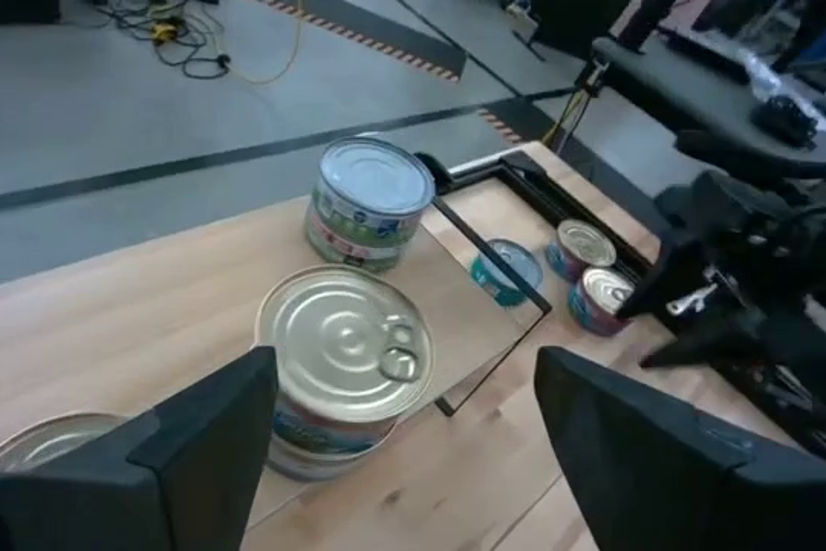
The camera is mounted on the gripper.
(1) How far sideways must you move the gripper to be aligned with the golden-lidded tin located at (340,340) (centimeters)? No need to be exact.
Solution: 2 centimeters left.
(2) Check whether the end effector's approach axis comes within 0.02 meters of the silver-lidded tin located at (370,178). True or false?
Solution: True.
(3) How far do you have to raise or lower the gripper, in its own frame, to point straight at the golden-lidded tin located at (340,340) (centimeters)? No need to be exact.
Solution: 5 centimeters down.
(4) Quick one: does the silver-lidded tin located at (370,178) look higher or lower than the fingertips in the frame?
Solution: Higher.
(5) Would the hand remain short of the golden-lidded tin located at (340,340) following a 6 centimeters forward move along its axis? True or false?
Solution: True.
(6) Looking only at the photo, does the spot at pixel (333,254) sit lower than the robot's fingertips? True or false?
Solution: False.
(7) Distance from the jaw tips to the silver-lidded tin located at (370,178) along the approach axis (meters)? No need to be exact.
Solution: 0.26 meters.
